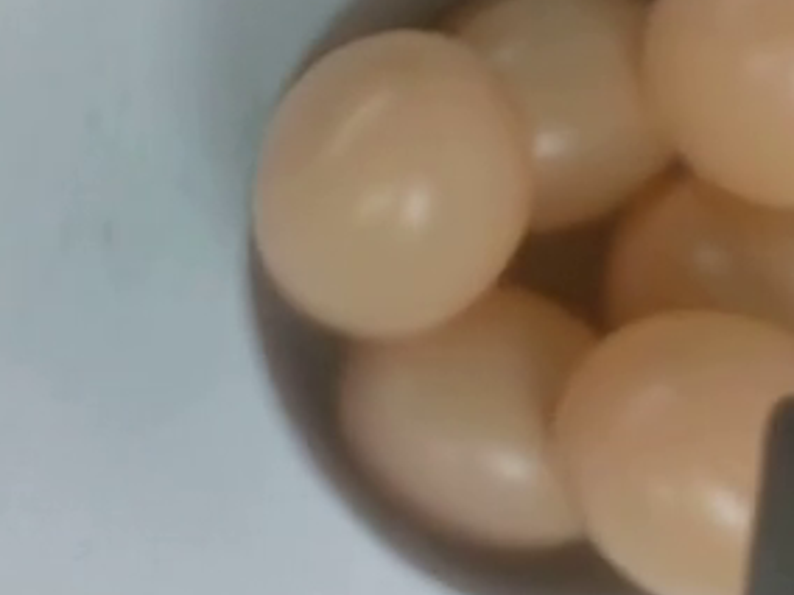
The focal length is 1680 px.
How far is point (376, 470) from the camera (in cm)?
27.4
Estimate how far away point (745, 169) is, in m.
0.26
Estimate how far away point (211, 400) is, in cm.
31.7
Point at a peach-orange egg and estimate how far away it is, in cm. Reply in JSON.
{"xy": [390, 205], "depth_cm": 24.8}
